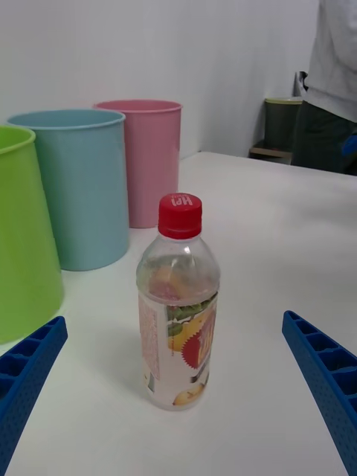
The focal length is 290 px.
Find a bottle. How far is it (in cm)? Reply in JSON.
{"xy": [178, 285], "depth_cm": 20.6}
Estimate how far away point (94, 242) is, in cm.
45.1
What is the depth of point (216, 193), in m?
0.759
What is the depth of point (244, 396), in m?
0.295
